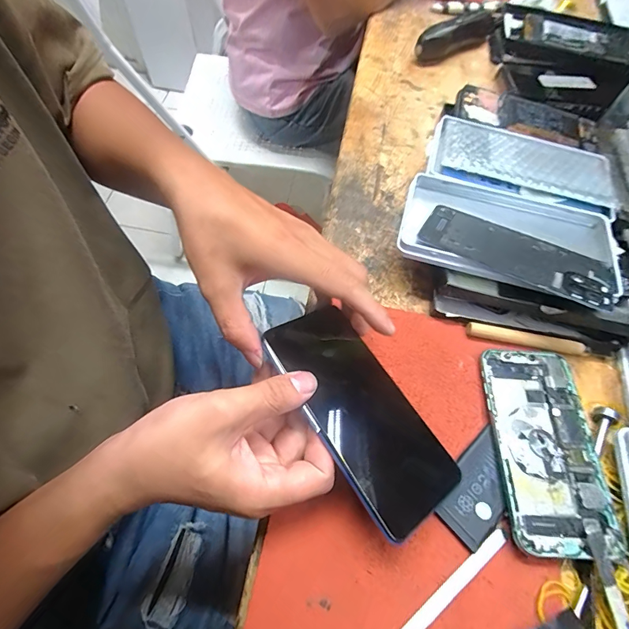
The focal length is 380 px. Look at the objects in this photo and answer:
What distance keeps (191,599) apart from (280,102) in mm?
772

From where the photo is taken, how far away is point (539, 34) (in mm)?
518

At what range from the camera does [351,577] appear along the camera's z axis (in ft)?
0.812

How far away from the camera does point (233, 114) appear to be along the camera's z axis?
3.158 ft

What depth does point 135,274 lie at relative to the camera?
0.378 metres

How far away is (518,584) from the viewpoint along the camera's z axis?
9.91 inches

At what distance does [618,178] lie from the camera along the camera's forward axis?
1.220 feet

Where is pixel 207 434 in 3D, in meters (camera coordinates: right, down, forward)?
(-0.059, 0.066, 0.208)

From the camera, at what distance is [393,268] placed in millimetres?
368

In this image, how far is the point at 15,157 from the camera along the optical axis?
0.247m

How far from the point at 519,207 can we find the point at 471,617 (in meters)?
0.341

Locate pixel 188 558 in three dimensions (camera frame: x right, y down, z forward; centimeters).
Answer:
(-13.0, 25.2, 38.8)

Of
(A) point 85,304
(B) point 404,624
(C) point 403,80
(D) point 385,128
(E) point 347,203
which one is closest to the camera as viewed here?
(B) point 404,624

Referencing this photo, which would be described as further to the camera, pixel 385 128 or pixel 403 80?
pixel 403 80

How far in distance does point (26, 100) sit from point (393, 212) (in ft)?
1.051

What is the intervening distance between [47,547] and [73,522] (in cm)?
2.0

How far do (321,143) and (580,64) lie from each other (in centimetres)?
45.0

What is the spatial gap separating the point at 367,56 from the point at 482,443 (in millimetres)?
506

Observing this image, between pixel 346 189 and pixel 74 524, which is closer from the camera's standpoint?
pixel 74 524

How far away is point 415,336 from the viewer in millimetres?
331

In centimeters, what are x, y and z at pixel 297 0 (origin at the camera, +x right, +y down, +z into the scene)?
(-2.6, -47.1, 56.3)

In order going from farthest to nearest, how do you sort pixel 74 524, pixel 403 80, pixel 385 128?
pixel 403 80 > pixel 385 128 > pixel 74 524
